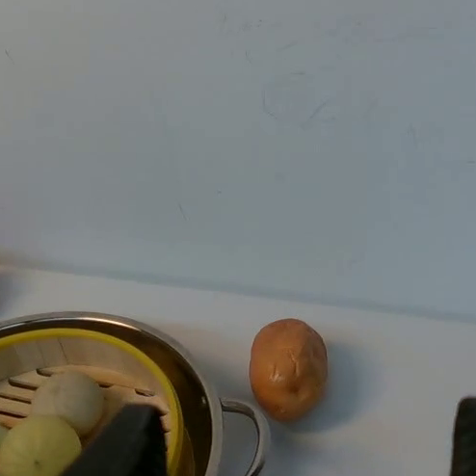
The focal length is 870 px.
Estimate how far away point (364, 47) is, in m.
0.642
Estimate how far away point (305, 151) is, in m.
0.717
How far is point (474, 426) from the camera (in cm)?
10.6
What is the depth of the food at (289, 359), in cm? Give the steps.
Real size ≈ 8.2 cm
Edges: (289, 319), (289, 420)
Size in the image = 420 − 319 = 101 px
Distance from the camera = focal length × real size ÷ size in the image = 870 × 8.2 ÷ 101 = 70.6 cm
